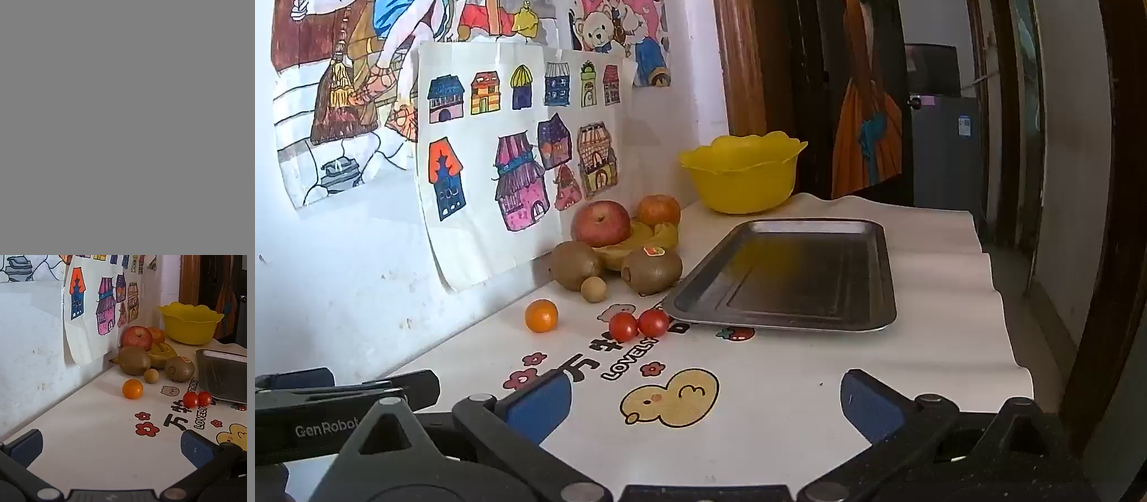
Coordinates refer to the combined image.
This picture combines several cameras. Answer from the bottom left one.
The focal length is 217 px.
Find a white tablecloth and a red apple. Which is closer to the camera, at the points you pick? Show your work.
White tablecloth: pixel (104, 439), depth ≈ 25.0 cm
Red apple: pixel (136, 336), depth ≈ 47.6 cm
Depths: 25.0 < 47.6
Answer: white tablecloth
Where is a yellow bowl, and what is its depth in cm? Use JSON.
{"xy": [190, 323], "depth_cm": 58.7}
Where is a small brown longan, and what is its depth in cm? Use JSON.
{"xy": [151, 375], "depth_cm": 38.6}
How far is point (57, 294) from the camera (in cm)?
27.0
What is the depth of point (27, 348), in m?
0.246
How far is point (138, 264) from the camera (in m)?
0.499
